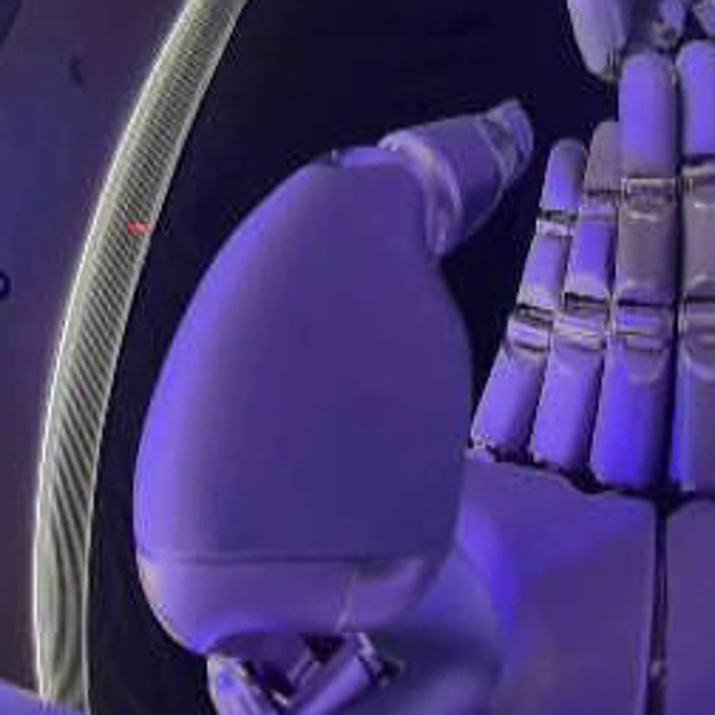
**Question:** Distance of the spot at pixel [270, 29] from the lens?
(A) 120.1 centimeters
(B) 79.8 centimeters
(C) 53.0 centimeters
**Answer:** (A) 120.1 centimeters

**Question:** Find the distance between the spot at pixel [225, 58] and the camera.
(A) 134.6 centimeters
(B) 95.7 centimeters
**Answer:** (A) 134.6 centimeters

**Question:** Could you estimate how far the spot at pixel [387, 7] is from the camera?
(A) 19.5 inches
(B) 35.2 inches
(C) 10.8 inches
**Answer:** (B) 35.2 inches

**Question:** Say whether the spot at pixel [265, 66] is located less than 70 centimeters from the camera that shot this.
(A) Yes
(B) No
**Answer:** (B) No

